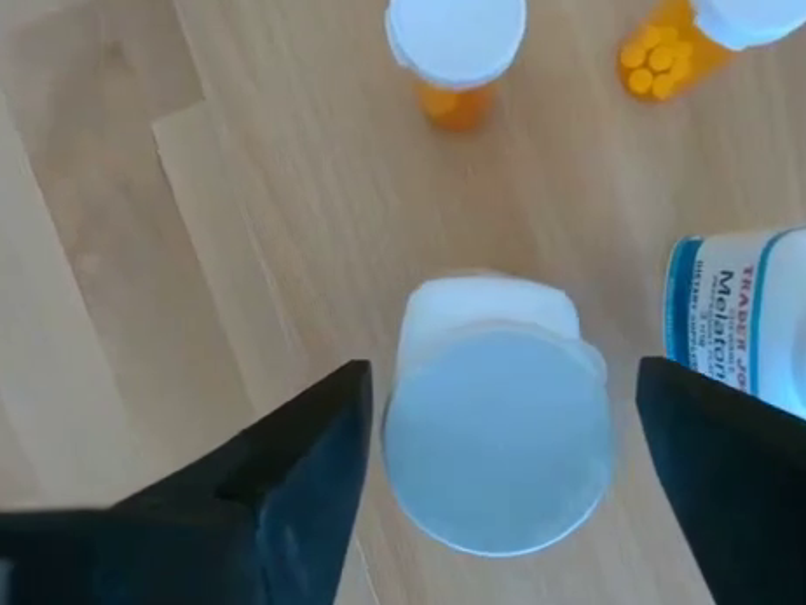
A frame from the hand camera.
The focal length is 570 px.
Query: Tool frame: the orange-bodied bottle at <456, 23>'s up/down offset from the tool axis?
(A) down 66 millimetres
(B) up 66 millimetres
Result: (B) up 66 millimetres
Query: How far are the tips of the gripper jaws from the white bottle at <498, 426>?
(A) 13 millimetres
(B) 6 millimetres
(C) 57 millimetres
(D) 27 millimetres
Result: (D) 27 millimetres
Query: How much farther forward along the gripper's pointing direction is the orange-bodied bottle at <456, 23> than the fingertips? Give it in mm.
Result: 14 millimetres
Query: left/right distance from the fingertips to the orange-bodied bottle at <456, 23>
Give it in mm.
Result: left 10 millimetres
